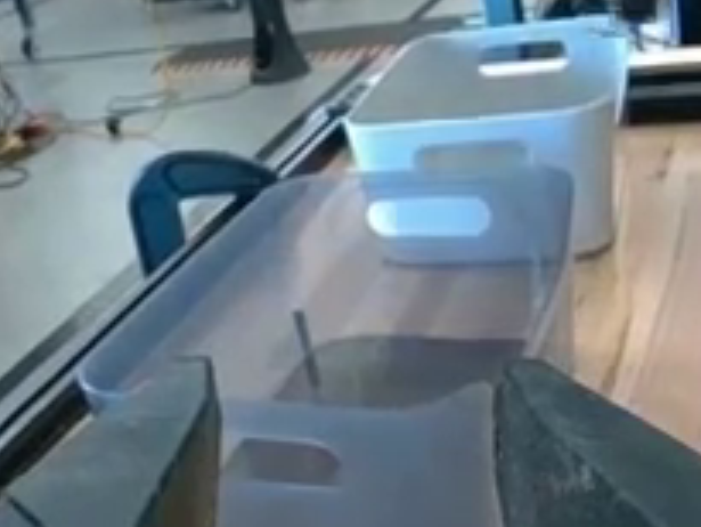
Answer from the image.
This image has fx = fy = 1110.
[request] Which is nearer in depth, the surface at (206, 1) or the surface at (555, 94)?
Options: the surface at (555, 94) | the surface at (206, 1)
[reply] the surface at (555, 94)
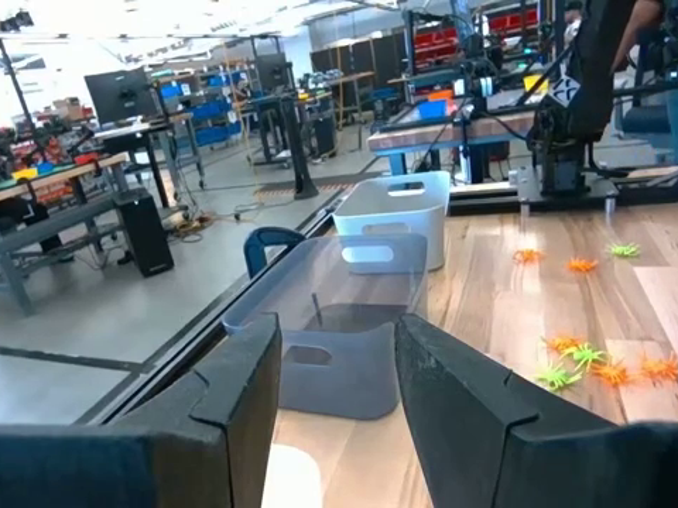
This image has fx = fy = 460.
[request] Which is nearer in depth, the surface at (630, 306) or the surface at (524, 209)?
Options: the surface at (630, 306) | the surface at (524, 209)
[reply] the surface at (630, 306)
